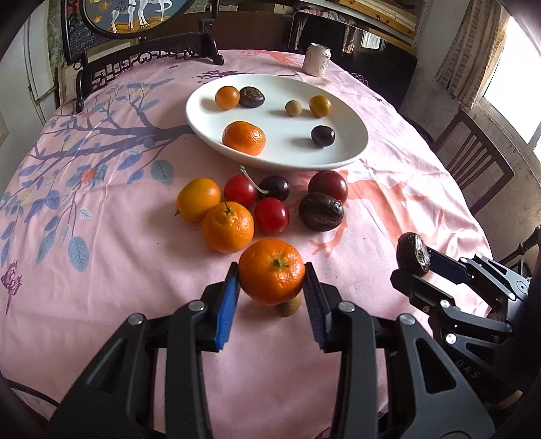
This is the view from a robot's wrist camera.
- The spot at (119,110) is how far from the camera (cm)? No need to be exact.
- about 27 cm
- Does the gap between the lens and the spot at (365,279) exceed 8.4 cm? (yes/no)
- yes
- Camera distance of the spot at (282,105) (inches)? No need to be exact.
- about 12 in
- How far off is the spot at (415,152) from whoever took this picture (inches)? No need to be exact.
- about 12 in
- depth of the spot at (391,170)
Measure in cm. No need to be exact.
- about 27 cm
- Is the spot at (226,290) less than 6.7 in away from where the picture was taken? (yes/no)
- yes
